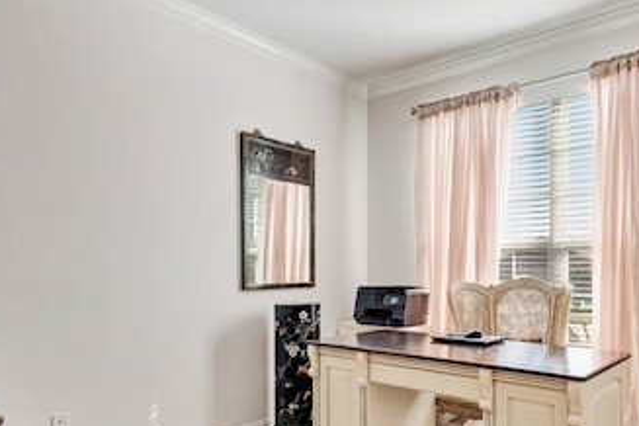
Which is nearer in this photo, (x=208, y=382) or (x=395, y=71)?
(x=208, y=382)

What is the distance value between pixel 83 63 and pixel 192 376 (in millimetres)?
1845

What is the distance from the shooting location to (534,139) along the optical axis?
137 inches

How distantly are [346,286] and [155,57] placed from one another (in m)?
2.17

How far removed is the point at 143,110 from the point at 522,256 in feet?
8.48

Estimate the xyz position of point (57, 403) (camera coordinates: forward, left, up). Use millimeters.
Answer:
(2654, 1290, -972)

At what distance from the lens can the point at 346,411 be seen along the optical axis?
247 centimetres

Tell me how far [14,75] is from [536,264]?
316 cm

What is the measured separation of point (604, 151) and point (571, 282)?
86 centimetres

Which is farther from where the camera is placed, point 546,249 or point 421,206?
point 421,206

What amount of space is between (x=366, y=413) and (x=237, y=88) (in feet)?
7.61

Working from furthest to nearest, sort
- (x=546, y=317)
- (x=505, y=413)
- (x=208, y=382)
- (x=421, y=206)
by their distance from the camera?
(x=421, y=206), (x=208, y=382), (x=546, y=317), (x=505, y=413)

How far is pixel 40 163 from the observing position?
2.75 meters

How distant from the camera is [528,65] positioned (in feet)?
11.6

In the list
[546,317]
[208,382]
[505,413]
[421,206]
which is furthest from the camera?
[421,206]

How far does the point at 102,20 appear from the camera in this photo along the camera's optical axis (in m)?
3.05

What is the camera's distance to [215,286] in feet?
11.1

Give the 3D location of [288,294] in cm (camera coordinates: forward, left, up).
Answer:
(383, 21, -62)

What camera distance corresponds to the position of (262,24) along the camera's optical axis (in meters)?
3.59

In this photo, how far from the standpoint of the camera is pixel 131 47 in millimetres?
3145

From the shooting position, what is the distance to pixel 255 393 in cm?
353

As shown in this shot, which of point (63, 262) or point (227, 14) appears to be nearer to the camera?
point (63, 262)

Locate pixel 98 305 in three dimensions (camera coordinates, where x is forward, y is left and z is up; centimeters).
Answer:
(286, 115, -52)
